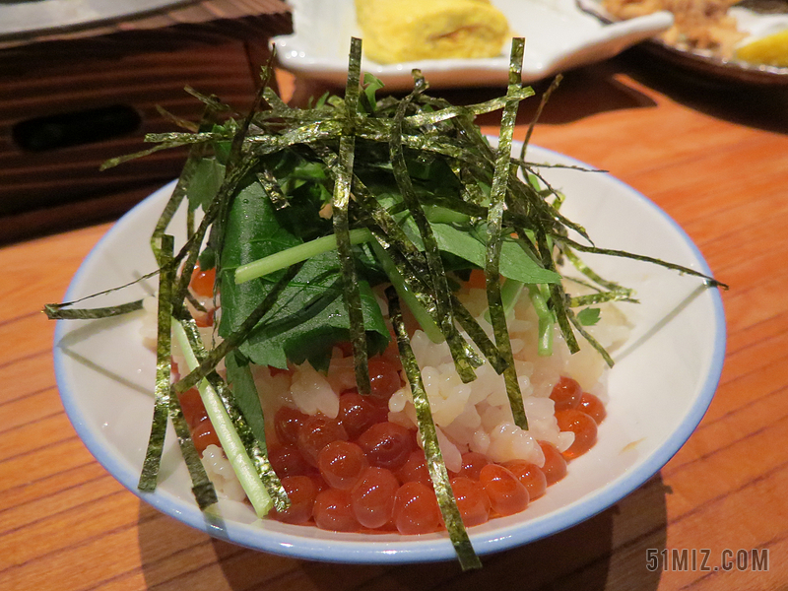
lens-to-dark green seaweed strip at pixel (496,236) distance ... 12.7 cm
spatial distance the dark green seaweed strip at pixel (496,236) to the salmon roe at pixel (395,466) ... 4.3 cm
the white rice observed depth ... 12.6 cm
